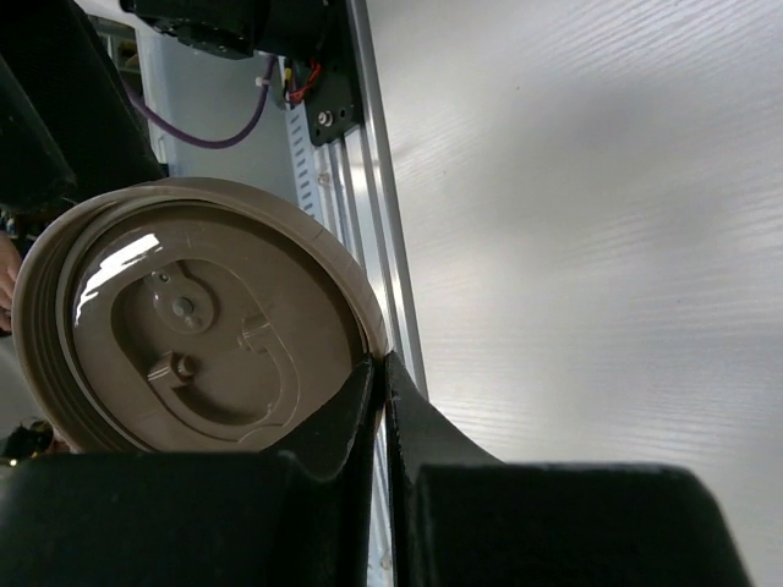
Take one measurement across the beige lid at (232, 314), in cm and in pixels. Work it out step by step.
True size: about 11.5 cm
Opposite edges: (14, 314), (381, 314)
Apparent size = 381 - 14 = 367 px
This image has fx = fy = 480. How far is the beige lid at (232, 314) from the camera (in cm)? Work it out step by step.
Distance from the camera = focal length * true size / apparent size = 480 * 11.5 / 367 = 15.0 cm
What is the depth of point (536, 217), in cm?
28.0
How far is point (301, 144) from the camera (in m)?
0.467
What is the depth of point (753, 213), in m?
0.200
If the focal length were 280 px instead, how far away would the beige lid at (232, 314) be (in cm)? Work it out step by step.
Distance from the camera = focal length * true size / apparent size = 280 * 11.5 / 367 = 8.8 cm
